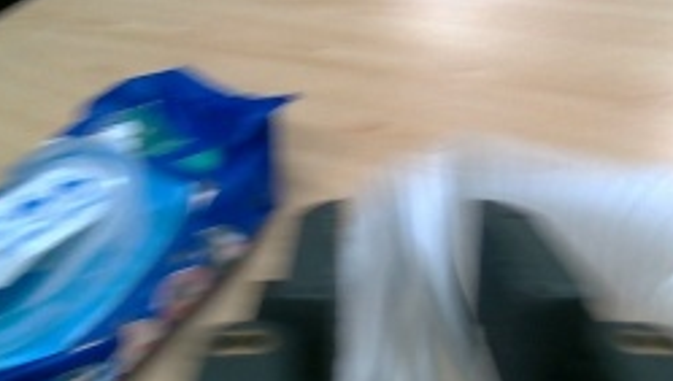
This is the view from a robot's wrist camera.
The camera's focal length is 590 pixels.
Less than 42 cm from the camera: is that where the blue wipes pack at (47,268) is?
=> yes
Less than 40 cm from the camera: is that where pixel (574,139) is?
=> yes
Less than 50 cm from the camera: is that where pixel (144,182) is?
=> yes
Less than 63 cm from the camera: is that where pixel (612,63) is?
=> yes
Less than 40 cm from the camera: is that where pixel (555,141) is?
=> yes
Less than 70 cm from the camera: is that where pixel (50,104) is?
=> yes
